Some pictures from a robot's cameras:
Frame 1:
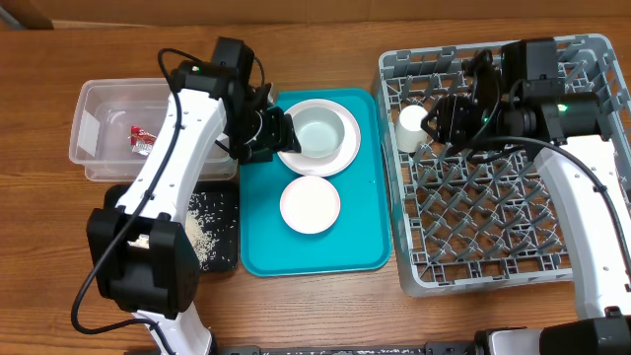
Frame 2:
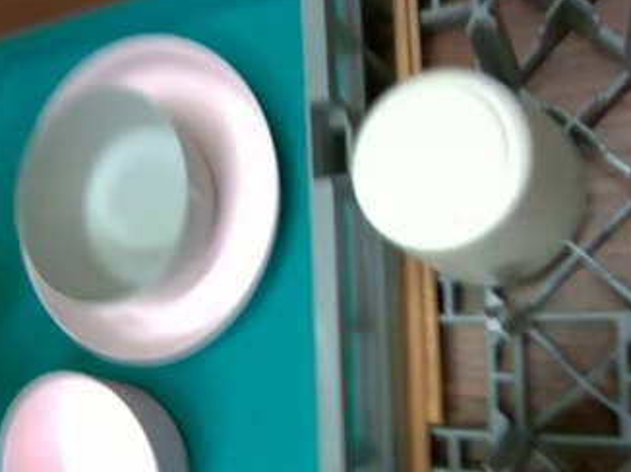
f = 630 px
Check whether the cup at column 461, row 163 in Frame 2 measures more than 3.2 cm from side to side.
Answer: yes
